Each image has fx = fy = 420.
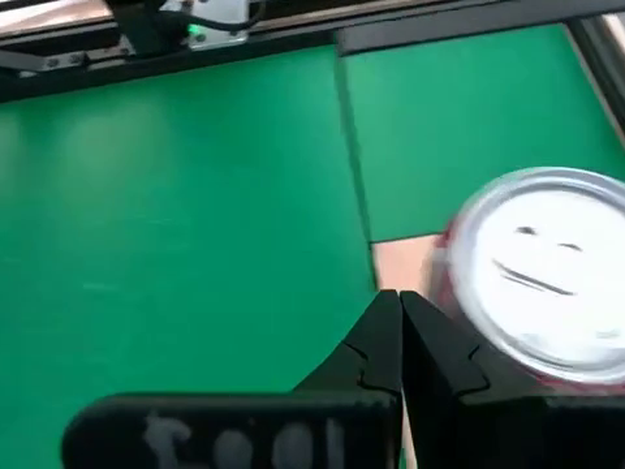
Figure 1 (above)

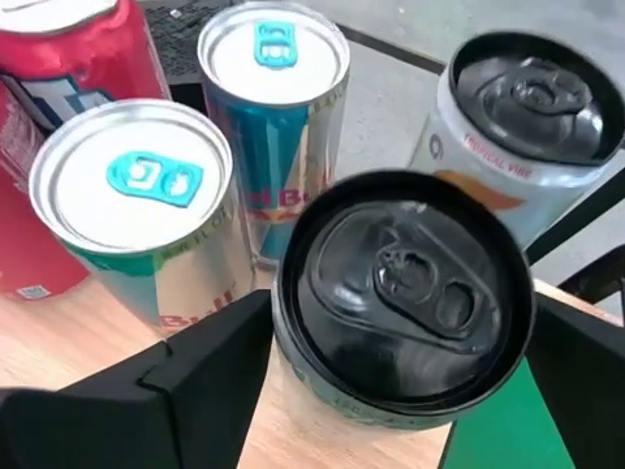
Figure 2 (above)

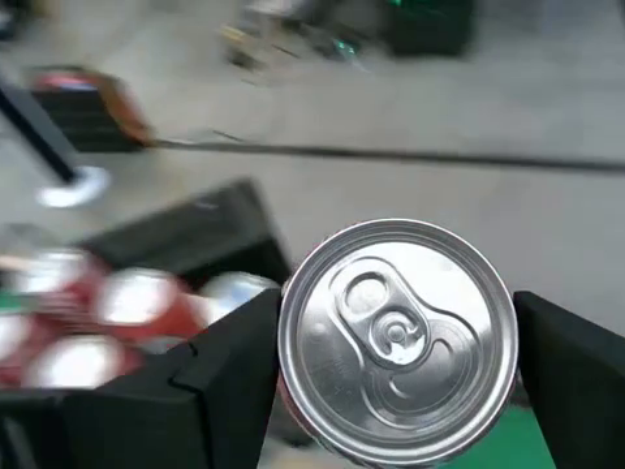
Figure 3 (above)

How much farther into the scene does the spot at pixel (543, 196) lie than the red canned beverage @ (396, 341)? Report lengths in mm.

About 1357mm

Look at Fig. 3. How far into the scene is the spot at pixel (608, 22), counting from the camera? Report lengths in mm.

About 2103mm

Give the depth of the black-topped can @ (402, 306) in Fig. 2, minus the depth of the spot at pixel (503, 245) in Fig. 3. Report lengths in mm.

-1273mm

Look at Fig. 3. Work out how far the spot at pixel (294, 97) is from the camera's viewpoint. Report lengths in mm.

About 2388mm

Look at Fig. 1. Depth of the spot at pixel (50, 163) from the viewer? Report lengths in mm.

About 376mm

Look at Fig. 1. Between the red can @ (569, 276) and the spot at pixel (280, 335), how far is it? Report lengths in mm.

About 194mm

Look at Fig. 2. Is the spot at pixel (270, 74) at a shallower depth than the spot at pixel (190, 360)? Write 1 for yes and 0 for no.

0

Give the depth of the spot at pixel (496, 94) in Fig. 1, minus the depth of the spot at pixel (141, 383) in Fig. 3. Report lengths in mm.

264mm

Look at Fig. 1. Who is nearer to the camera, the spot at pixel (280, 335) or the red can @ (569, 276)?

The red can @ (569, 276)

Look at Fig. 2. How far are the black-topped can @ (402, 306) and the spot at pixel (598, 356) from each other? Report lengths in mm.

About 37mm

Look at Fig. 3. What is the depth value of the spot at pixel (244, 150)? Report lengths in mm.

About 2167mm

